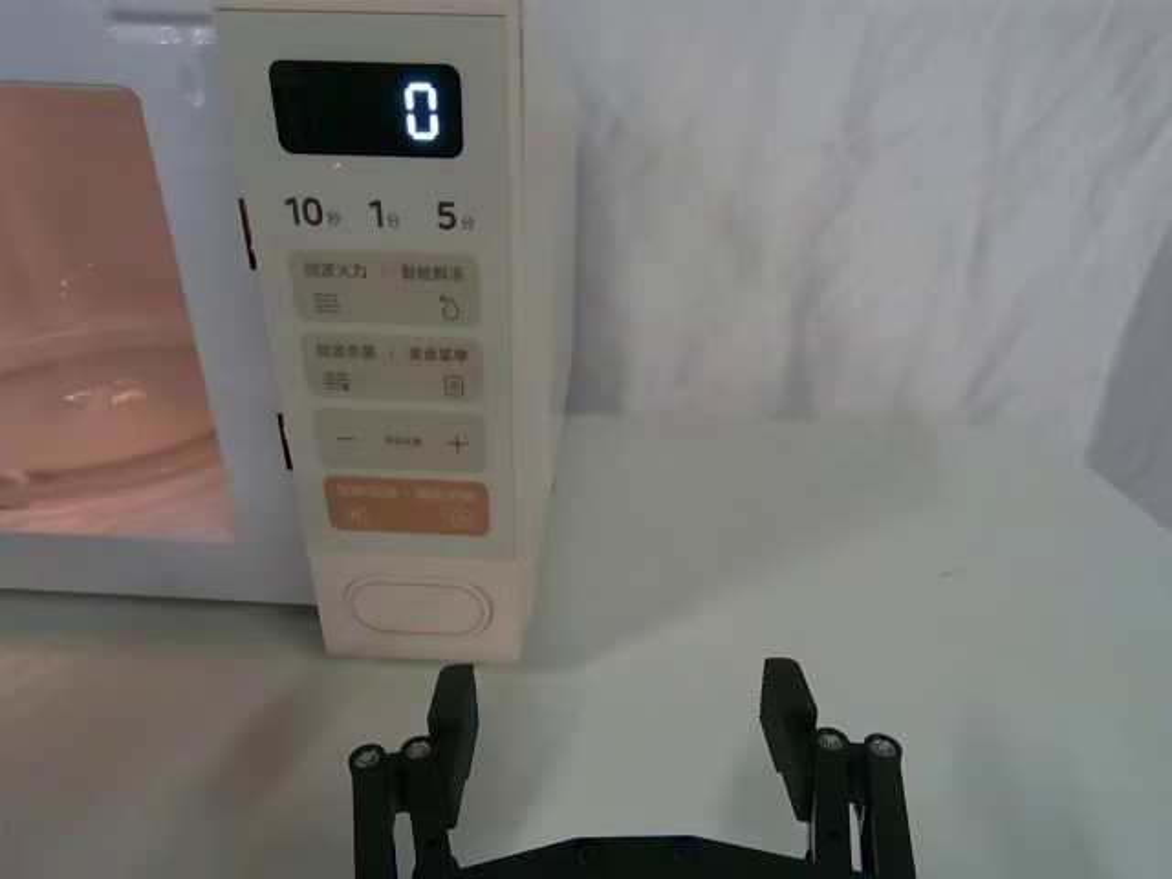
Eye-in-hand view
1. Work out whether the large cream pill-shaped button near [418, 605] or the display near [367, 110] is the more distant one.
The large cream pill-shaped button
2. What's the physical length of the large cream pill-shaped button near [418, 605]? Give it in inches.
2.3 in
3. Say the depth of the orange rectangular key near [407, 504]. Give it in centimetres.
25.9 cm
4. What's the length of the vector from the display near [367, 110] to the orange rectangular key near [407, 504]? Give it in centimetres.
12.9 cm
